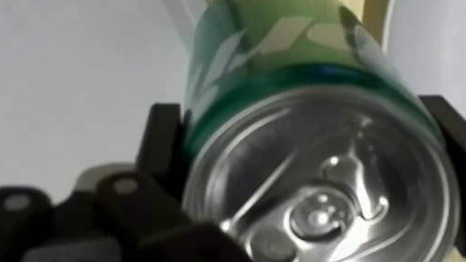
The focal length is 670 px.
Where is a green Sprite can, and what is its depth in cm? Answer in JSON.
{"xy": [319, 178], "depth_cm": 13.6}
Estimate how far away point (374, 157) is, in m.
0.135
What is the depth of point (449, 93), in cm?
32.7
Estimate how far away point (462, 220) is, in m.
0.138
